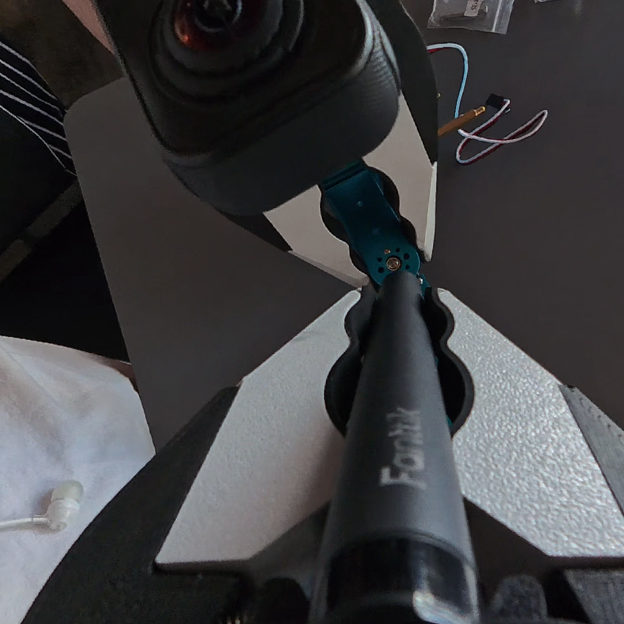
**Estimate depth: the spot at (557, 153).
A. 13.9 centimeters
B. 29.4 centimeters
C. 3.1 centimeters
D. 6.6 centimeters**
B. 29.4 centimeters

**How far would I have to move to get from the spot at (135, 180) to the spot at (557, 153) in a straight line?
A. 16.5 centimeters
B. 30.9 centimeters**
B. 30.9 centimeters

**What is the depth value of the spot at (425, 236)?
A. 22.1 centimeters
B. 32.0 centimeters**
A. 22.1 centimeters

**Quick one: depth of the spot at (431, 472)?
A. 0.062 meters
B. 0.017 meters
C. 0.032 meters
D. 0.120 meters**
A. 0.062 meters

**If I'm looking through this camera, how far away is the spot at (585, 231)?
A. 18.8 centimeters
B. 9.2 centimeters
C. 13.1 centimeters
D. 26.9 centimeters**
D. 26.9 centimeters

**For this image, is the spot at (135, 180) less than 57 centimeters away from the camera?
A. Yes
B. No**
A. Yes

